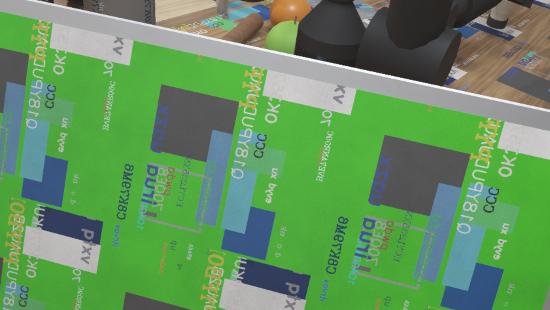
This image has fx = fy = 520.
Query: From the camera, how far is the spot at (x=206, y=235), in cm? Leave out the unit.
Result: 25.6
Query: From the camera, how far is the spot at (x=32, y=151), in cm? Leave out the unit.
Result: 26.4
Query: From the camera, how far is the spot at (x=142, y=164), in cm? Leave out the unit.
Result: 25.6
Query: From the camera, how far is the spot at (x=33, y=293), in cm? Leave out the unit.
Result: 27.5
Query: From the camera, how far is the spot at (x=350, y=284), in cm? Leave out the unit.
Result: 24.9
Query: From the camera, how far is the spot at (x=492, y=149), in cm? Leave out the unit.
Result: 23.1
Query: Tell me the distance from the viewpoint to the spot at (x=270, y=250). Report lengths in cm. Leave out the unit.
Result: 25.2
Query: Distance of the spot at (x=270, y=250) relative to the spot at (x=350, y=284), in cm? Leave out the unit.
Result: 4.2
